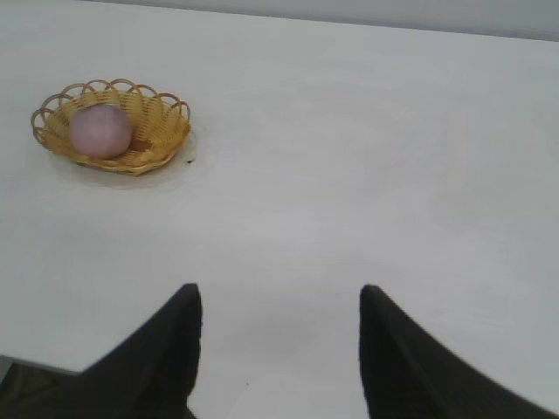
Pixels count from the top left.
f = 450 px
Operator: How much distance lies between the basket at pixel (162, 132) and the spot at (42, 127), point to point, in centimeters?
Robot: 14 centimeters
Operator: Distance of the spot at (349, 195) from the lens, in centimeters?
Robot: 44 centimeters
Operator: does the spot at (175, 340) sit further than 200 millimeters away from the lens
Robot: No
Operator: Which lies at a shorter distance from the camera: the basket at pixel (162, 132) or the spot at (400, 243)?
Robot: The spot at (400, 243)
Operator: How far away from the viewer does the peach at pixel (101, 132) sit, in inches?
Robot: 17 inches
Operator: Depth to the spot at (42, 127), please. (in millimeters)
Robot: 508 millimeters
